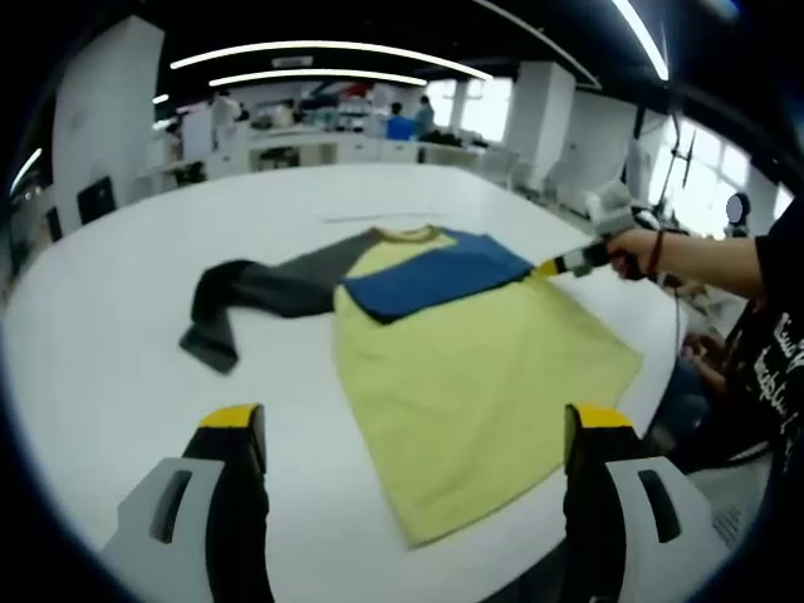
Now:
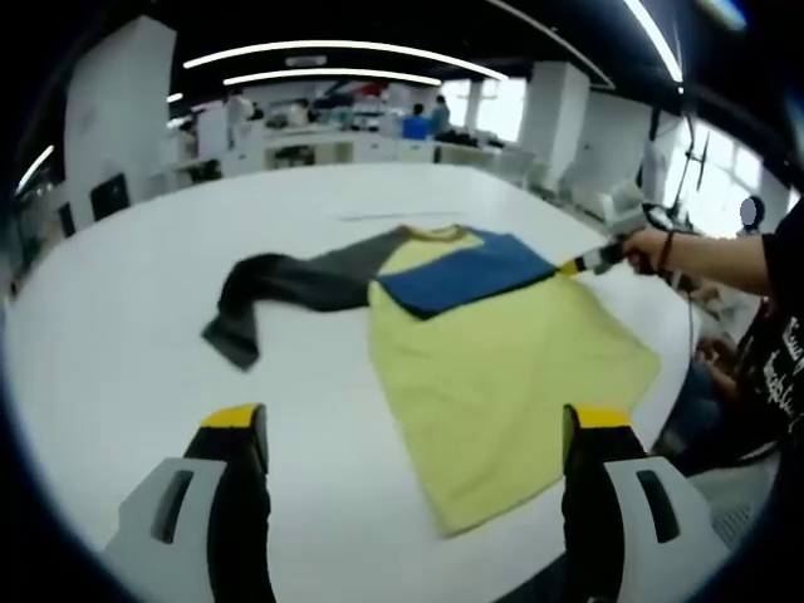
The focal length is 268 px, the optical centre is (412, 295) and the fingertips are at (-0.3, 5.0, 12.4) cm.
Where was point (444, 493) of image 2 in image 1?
[410, 501]
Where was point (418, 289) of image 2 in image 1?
[384, 293]
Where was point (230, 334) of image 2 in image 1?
[207, 341]
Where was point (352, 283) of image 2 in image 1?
[318, 288]
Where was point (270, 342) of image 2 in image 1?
[247, 346]
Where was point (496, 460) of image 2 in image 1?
[467, 467]
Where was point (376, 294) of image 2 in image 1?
[341, 299]
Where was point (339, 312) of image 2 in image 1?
[305, 317]
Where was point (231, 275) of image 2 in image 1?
[201, 283]
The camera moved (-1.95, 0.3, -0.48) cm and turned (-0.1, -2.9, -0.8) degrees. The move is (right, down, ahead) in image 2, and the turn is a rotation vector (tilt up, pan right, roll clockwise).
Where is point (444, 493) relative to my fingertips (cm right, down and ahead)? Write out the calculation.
Match in image 1: (410, 501)
Lens distortion: too large to triangulate
Depth by eye: about 14.8 cm
Right of the camera: about 2.2 cm
Down from the camera: about 13.8 cm
From the fingertips = (right, down, depth) - fingertips = (2.2, 13.8, 14.8) - (-0.3, 5.0, 12.4) = (2.5, 8.8, 2.4) cm
Between the fingers? no
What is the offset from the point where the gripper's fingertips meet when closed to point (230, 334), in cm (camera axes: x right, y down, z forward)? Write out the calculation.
Match in image 1: (207, 341)
Lens distortion: too large to triangulate
Depth by eye: about 22.5 cm
Right of the camera: about -18.5 cm
Down from the camera: about 4.0 cm
From the fingertips = (right, down, depth) - fingertips = (-18.5, 4.0, 22.5) - (-0.3, 5.0, 12.4) = (-18.2, -1.0, 10.1) cm
Between the fingers? no
